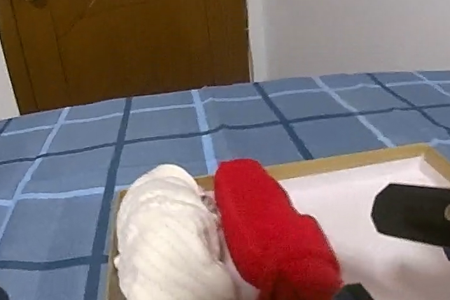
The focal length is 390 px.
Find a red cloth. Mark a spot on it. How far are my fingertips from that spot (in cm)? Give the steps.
Where the fingertips would meet: at (169, 278), depth ≈ 13.1 cm
Red cloth: at (281, 251), depth ≈ 20.1 cm
Forward = object depth - fingertip depth = 20.1 - 13.1 = 7.0 cm
Right of the fingertips ≈ 6.1 cm
Down from the fingertips ≈ 0.5 cm
Straight-line distance = √(forward² + right² + down²) = √(7.0² + 6.1² + 0.5²) = 9.3 cm
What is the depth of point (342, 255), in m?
0.264
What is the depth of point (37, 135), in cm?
54.3
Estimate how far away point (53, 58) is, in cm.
121.9
